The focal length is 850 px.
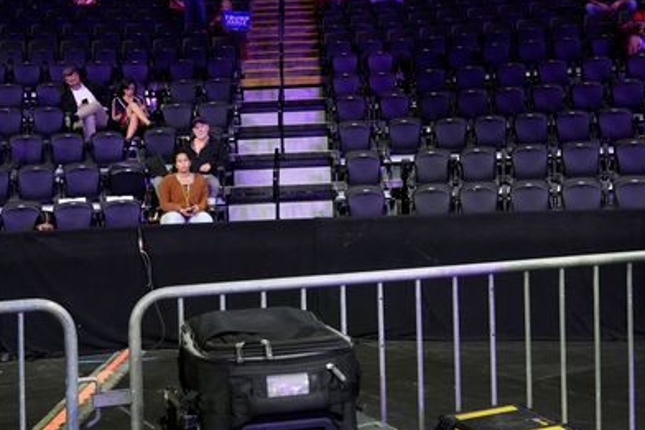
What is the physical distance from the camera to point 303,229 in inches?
307

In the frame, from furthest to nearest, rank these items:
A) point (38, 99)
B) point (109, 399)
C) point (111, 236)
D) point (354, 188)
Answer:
point (38, 99), point (354, 188), point (111, 236), point (109, 399)

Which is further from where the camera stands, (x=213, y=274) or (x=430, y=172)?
(x=430, y=172)

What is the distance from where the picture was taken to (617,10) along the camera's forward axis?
47.1 ft

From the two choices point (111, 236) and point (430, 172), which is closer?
point (111, 236)

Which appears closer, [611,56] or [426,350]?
[426,350]

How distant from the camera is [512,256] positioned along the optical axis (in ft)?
25.8

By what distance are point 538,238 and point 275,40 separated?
9.55 meters

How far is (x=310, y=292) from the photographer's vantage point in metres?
7.90

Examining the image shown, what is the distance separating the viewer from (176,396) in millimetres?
2854

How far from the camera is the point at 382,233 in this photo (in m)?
7.84

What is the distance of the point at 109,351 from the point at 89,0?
417 inches

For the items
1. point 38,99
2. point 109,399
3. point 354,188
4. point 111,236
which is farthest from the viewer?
point 38,99

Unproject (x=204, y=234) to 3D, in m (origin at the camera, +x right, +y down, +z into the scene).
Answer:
(-1.07, 0.18, 7.63)

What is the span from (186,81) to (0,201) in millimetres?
3843

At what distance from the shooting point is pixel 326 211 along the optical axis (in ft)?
36.1

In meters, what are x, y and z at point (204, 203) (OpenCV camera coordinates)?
(-1.31, -0.13, 9.34)

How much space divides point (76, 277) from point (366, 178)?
4.18m

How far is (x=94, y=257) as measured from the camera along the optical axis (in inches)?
295

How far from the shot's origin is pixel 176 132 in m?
11.5

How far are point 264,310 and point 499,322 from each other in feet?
17.5

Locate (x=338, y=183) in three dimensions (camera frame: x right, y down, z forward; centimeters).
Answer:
(20, -41, 1094)

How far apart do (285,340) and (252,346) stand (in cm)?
11
